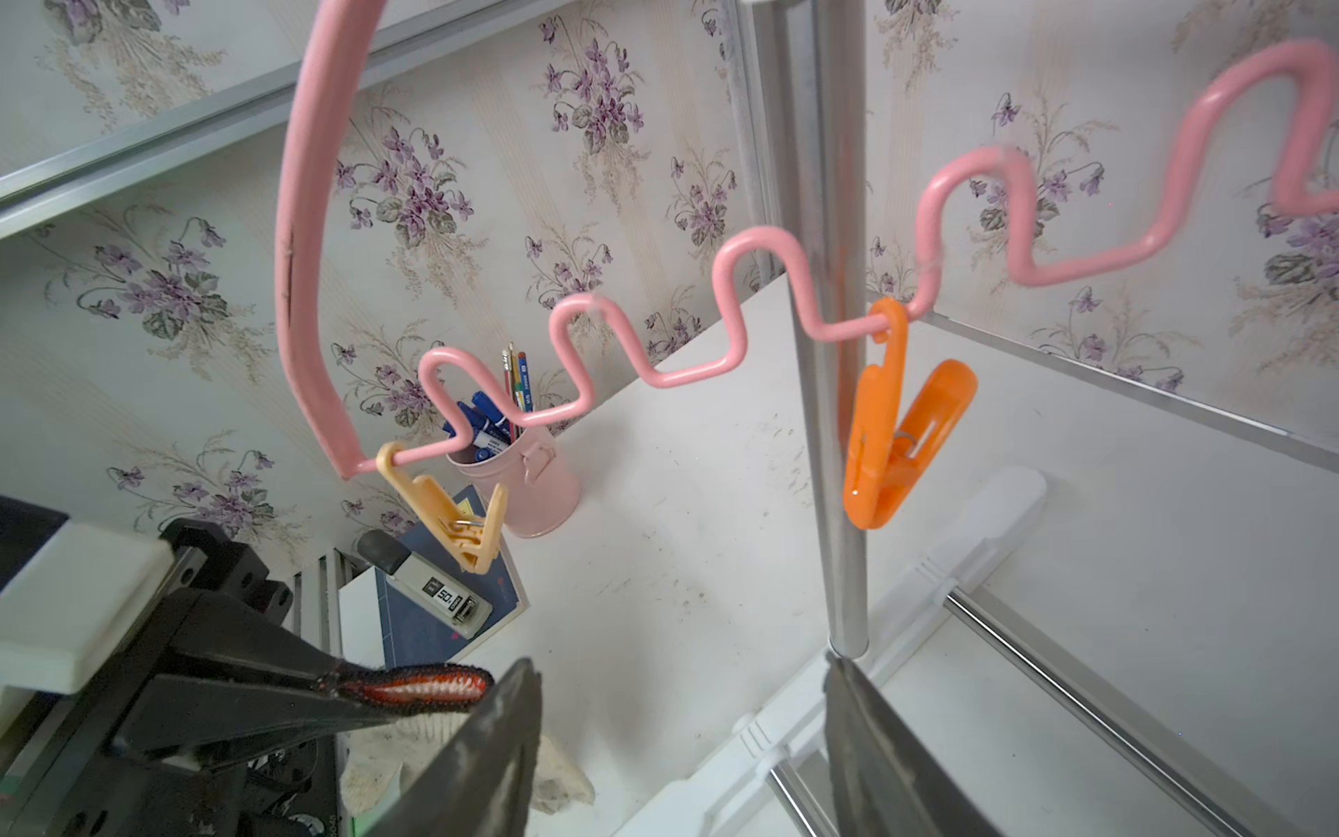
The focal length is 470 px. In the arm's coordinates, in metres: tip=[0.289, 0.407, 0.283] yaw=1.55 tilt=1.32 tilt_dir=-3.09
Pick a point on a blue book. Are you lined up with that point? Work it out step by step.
Blue book: pixel (429, 624)
Spot straight below the gripper: below the picture
Gap right in the picture ≈ -0.321 m
Gap up in the picture ≈ 0.175 m
Picture right, in the arm's axes = (cos(yaw), sin(yaw)) = (cos(1.55), sin(1.55)) = (0.021, 1.000)
Picture up, in the arm's axes = (-sin(yaw), cos(yaw)) = (-1.000, 0.021)
Move = gap right * picture right + gap up * picture up = -0.321 * (0.021, 1.000) + 0.175 * (-1.000, 0.021) = (-0.182, -0.317) m
New position = tip + move = (0.289, 0.407) + (-0.182, -0.317) = (0.107, 0.090) m
Distance to move = sqrt((-0.182)^2 + (-0.317)^2) = 0.366 m
Lined up (within 0.02 m)? 0.366 >= 0.02, so no
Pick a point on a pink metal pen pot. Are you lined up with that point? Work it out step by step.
Pink metal pen pot: pixel (538, 478)
Spot straight below the gripper: below the picture
Gap right in the picture ≈ -0.200 m
Gap up in the picture ≈ 0.271 m
Picture right, in the arm's axes = (cos(yaw), sin(yaw)) = (cos(1.55), sin(1.55)) = (0.021, 1.000)
Picture up, in the arm's axes = (-sin(yaw), cos(yaw)) = (-1.000, 0.021)
Move = gap right * picture right + gap up * picture up = -0.200 * (0.021, 1.000) + 0.271 * (-1.000, 0.021) = (-0.275, -0.194) m
New position = tip + move = (0.289, 0.407) + (-0.275, -0.194) = (0.014, 0.213) m
Distance to move = sqrt((-0.275)^2 + (-0.194)^2) = 0.337 m
Lined up (within 0.02 m)? 0.337 >= 0.02, so no
